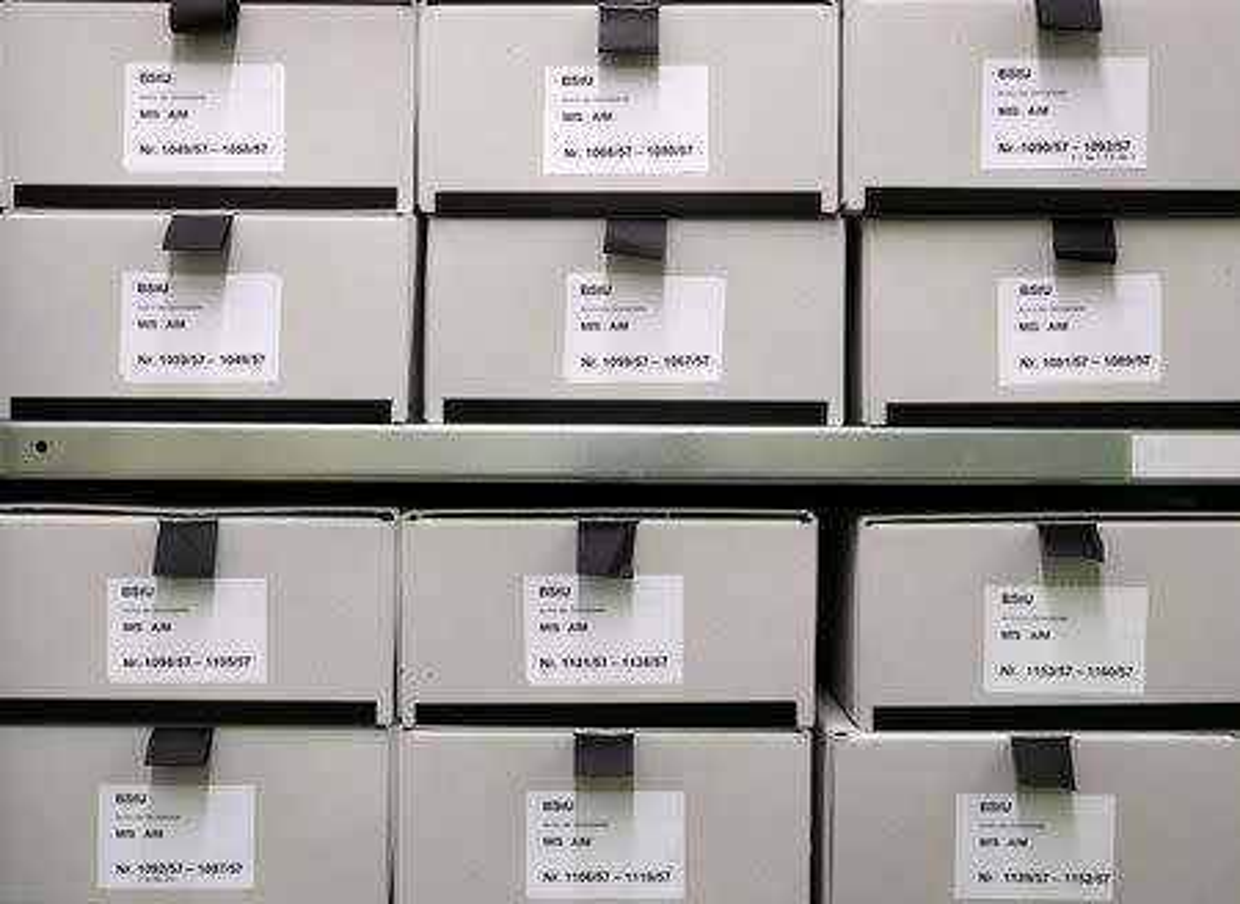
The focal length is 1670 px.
Find the real distance, not the image one, between the white paper label at pixel (1065, 114) and the archive box at pixel (635, 318).
0.311 meters
Is the black tape strip at pixel (635, 412) more distant from the camera than 2 meters?
no
From this vantage point, how far off is the white paper label at pixel (1065, 114)?
1.093 meters
